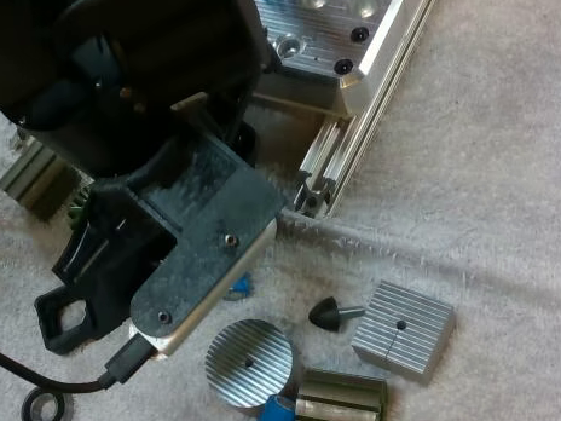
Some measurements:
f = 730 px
Input: open gripper how much for the round ribbed disc seen at <248, 365>? No need to be exact.
Output: Something like 2 inches.
Input: distance camera the square ribbed block seen at <404, 329>
No need to be exact.
Output: Close to 15 inches.
